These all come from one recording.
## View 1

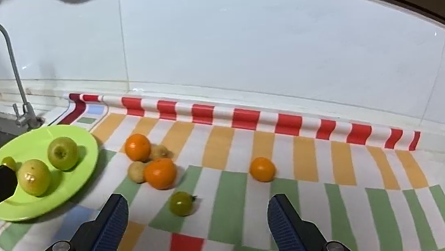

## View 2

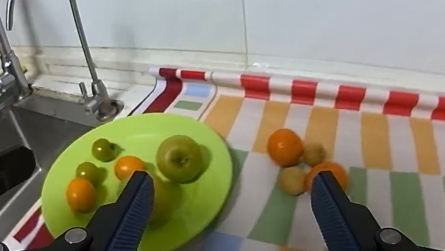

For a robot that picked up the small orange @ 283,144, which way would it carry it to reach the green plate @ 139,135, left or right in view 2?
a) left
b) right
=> a) left
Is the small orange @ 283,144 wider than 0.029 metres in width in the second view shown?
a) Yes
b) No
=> a) Yes
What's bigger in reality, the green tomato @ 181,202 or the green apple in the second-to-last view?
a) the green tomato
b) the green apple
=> b) the green apple
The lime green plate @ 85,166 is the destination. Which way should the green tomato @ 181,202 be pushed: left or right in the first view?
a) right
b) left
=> b) left
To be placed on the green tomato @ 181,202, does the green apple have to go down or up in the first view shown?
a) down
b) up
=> a) down
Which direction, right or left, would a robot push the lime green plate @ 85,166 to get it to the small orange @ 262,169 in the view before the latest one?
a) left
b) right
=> b) right
